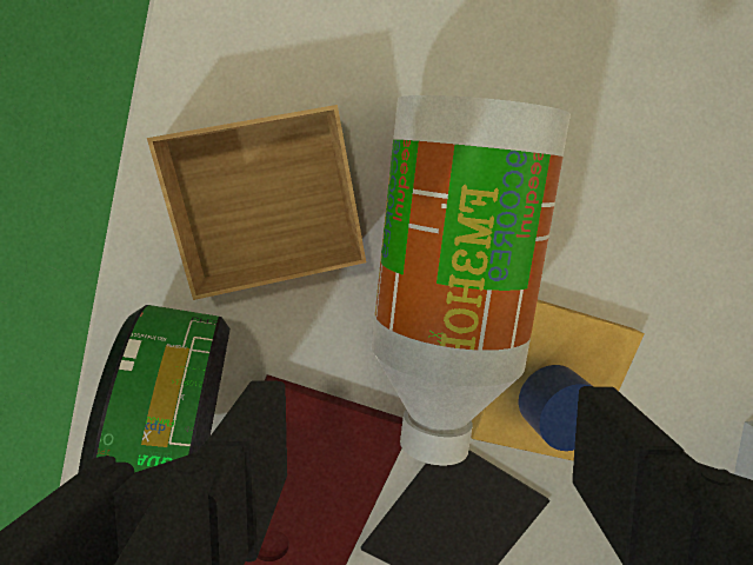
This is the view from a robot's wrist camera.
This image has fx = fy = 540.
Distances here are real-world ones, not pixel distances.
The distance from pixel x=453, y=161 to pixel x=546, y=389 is 0.127 meters.
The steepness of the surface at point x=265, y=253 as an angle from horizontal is 0°.
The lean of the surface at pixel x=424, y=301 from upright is 49°.
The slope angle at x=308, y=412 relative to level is 0°.
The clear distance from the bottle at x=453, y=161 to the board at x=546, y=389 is 0.016 meters.
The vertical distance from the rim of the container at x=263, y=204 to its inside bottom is 0.028 meters.
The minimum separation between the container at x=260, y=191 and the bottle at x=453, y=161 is 0.006 meters.
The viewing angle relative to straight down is 18°.
